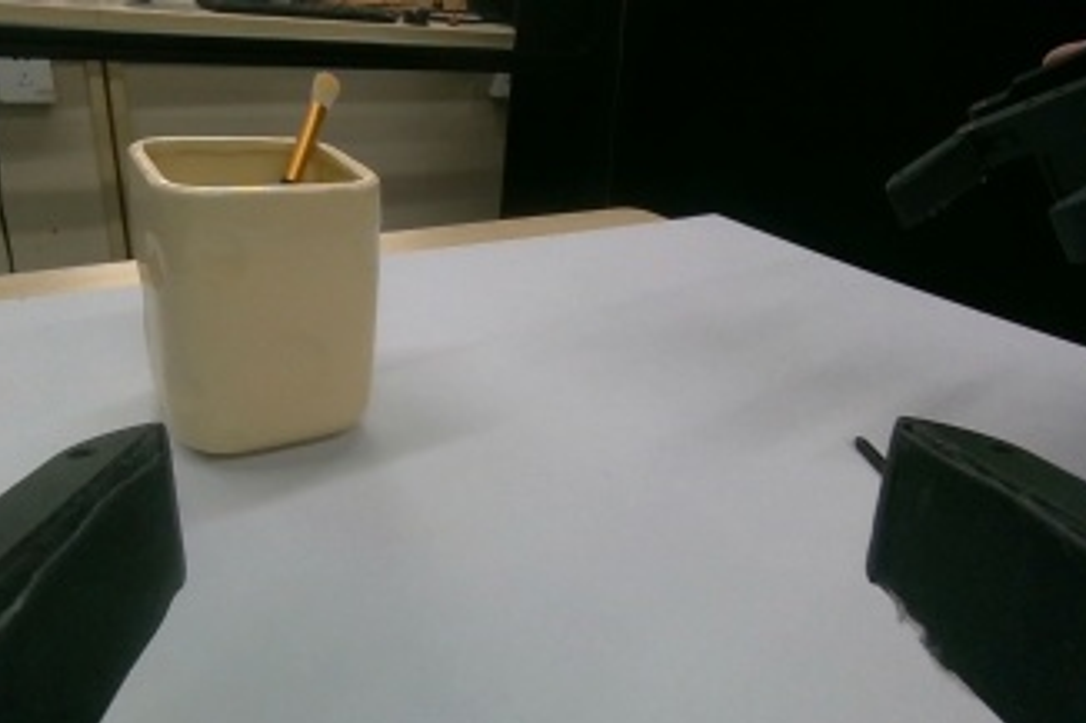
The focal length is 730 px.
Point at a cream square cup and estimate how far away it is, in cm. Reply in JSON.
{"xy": [254, 244], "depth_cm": 24.7}
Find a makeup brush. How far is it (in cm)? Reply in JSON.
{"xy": [321, 88], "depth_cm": 30.7}
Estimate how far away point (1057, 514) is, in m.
0.064
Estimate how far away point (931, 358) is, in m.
0.454
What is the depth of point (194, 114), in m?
1.448
